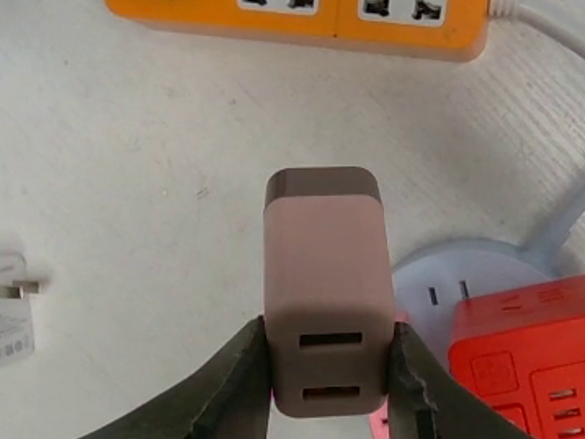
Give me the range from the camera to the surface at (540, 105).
About 25.9 centimetres.
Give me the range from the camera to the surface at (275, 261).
About 13.1 centimetres.
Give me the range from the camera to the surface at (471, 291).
About 24.8 centimetres.
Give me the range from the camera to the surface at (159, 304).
About 32.6 centimetres.
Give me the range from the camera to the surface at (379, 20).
About 24.7 centimetres.
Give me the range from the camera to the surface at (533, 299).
About 21.7 centimetres.
